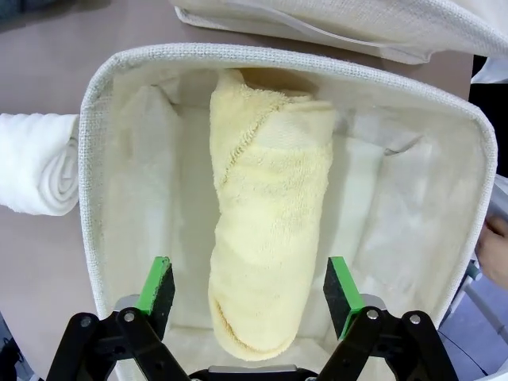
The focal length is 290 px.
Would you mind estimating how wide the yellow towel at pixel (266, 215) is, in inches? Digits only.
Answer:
2.4
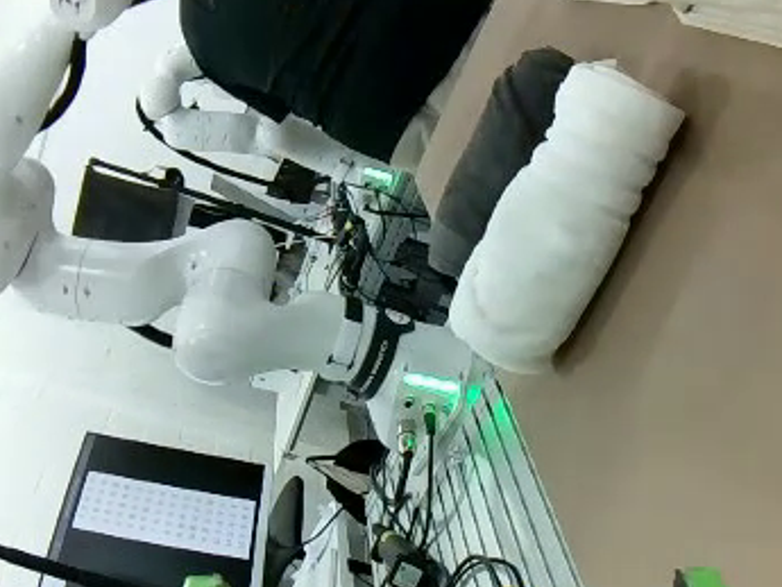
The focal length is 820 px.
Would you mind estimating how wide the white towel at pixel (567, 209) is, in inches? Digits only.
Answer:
3.4
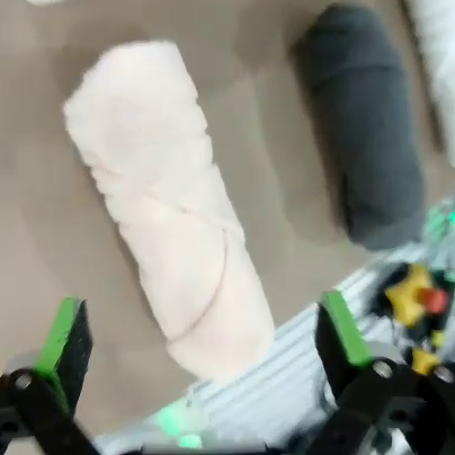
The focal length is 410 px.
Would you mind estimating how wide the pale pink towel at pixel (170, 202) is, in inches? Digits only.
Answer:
2.7
